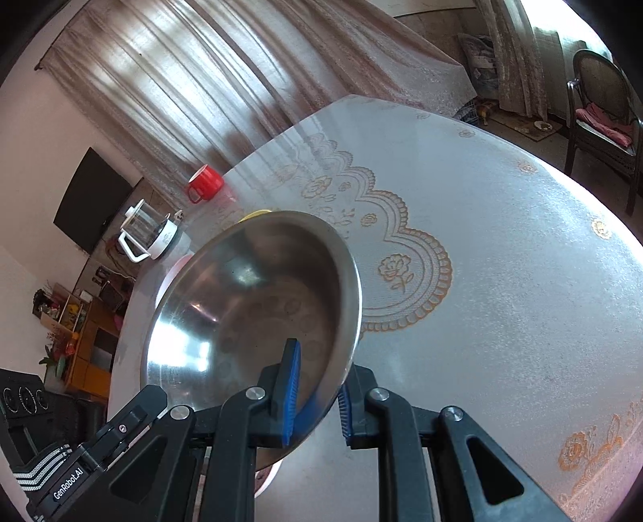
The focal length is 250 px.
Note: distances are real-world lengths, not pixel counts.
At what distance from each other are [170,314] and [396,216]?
0.799 feet

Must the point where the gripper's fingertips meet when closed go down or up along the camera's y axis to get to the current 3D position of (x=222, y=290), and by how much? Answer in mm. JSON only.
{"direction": "up", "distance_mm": 29}

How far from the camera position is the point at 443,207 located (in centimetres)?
23.0

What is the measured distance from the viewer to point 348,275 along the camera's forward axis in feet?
0.390

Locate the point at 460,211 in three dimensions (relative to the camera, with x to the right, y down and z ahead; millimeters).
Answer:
(148, -71, 215)

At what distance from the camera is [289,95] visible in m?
1.366

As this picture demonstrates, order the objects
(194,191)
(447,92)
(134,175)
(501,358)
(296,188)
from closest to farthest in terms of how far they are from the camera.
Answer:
(501,358) < (296,188) < (194,191) < (447,92) < (134,175)

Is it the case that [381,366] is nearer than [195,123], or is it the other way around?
[381,366]

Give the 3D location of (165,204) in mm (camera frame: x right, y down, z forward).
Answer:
(-1290, -651, 1763)

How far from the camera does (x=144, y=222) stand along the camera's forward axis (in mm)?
600

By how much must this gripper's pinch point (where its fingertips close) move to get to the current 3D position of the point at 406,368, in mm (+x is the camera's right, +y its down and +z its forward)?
(67, 29, 40)

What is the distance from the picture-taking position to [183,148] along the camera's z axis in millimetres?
1451

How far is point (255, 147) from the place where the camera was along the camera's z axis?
159.0 centimetres

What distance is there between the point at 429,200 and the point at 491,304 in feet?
0.455

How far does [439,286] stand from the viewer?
19.0cm

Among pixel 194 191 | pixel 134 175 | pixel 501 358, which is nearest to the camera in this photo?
pixel 501 358

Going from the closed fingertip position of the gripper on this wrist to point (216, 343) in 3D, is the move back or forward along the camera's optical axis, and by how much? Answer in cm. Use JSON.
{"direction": "forward", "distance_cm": 4.7}

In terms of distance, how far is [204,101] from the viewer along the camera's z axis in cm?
125.3

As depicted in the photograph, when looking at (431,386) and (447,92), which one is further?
(447,92)

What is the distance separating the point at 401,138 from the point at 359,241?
0.755ft

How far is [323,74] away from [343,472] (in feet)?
6.103

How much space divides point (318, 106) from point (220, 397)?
1.853 meters

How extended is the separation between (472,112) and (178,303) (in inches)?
87.08

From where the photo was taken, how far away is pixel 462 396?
0.443ft

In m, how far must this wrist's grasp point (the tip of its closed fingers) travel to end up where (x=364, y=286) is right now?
0.115

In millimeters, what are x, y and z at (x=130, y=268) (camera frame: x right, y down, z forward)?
(-1898, -128, 2007)

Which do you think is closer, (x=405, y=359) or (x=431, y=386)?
(x=431, y=386)
